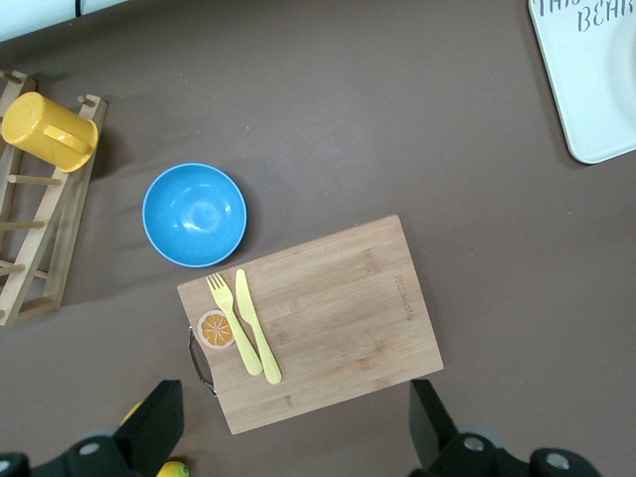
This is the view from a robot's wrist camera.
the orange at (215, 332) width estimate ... 5 cm
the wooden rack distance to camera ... 50 cm
